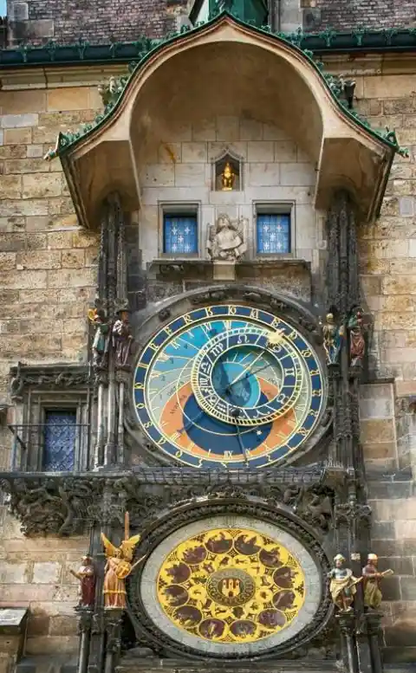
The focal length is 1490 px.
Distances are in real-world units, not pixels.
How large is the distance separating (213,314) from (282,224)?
3.72ft

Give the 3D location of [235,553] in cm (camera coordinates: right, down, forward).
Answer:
(21, 166, 1145)

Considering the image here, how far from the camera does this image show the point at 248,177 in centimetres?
1311

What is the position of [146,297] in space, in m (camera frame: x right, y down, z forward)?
(-0.52, -0.33, 12.55)

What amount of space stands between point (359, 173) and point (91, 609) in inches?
170

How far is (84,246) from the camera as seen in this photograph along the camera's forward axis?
1296 centimetres

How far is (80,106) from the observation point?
1352 centimetres

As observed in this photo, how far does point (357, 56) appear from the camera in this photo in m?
13.5

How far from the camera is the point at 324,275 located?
12625mm

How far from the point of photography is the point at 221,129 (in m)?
13.3

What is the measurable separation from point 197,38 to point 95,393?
315 centimetres

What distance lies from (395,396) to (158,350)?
1985 millimetres

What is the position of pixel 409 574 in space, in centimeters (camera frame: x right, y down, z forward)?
(156, 185, 1156)

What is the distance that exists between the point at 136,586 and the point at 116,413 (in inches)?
56.4

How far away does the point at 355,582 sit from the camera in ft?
36.0

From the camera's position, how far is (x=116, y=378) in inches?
473

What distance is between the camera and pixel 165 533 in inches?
451

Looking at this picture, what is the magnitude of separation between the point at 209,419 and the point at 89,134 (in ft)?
8.38
